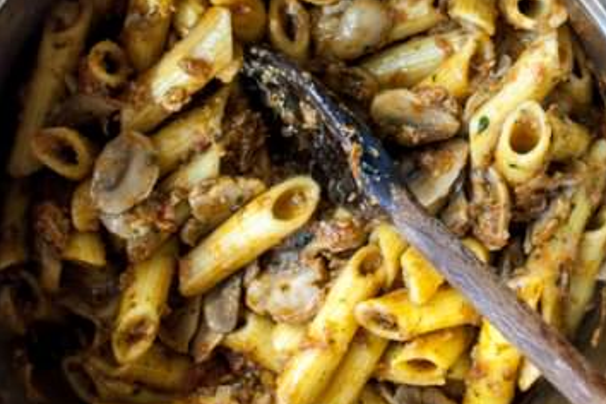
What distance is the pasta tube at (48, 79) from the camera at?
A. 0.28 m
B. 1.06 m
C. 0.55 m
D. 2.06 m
C
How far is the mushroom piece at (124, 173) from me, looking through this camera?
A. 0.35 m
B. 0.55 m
B
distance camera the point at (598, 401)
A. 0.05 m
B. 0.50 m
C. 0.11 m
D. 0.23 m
B
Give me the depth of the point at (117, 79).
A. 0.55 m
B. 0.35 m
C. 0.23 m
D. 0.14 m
A
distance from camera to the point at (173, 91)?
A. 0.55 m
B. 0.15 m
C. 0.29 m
A
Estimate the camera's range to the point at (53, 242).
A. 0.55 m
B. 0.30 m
A
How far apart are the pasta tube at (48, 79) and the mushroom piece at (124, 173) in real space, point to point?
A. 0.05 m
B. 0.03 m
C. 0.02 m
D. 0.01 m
B
